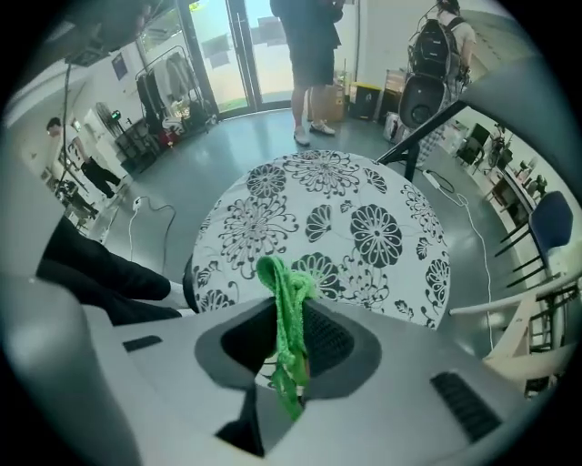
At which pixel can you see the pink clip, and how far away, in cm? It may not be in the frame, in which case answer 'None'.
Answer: None
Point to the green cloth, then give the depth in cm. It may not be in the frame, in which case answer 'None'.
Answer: [285, 308], 9.5 centimetres
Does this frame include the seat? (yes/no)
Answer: Yes
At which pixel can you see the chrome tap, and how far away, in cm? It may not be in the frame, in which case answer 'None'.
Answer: None
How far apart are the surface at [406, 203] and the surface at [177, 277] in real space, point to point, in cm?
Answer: About 95.6 centimetres
